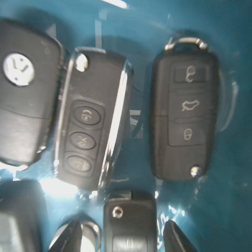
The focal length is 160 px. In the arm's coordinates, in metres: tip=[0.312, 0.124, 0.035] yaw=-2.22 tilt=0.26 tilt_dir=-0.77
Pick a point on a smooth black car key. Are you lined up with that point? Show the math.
Smooth black car key: at (131, 234)
Going straight down, the gripper lands at: (122, 223)
Error right in the picture ≈ 0.006 m
Error up in the picture ≈ -0.008 m
Picture right, in the arm's axes = (cos(yaw), sin(yaw)) = (cos(-2.22), sin(-2.22)) = (-0.605, -0.797)
Picture up, in the arm's axes = (-sin(yaw), cos(yaw)) = (0.797, -0.605)
Move = error right × picture right + error up × picture up = 0.006 × (-0.605, -0.797) + (-0.008) × (0.797, -0.605) = (-0.010, 0.000) m
Goal = tip + move = (0.312, 0.124) + (-0.010, 0.000) = (0.302, 0.124) m
Distance to move = √((-0.010)² + 0.000²) = 0.010 m
Lined up (within 0.02 m)? 0.010 < 0.02, so yes
